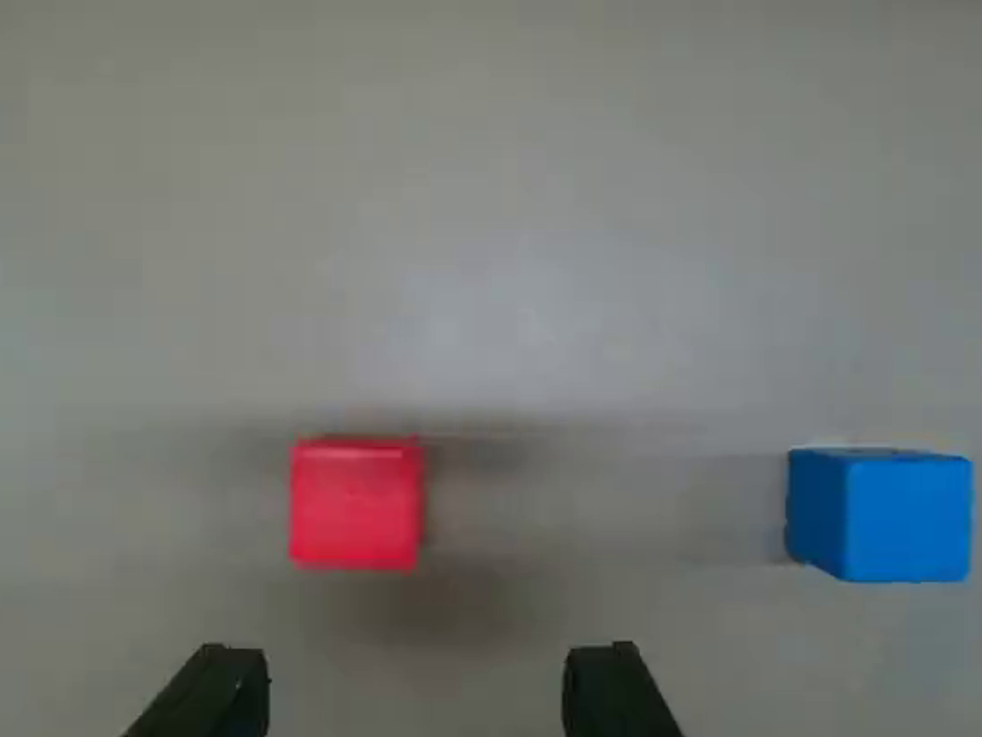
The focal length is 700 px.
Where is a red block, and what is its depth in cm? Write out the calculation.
Pixel: (357, 487)
Opposite edges: (290, 503), (422, 503)
Size in pixels = 422 − 290 = 132 px
True size ≈ 5.2 cm
Depth = focal length × true size / size in pixels = 700 × 5.2 / 132 = 27.6 cm
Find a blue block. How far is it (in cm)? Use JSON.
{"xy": [878, 514], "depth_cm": 26.8}
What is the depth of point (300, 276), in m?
0.314
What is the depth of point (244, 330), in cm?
31.7
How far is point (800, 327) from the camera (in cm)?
31.2
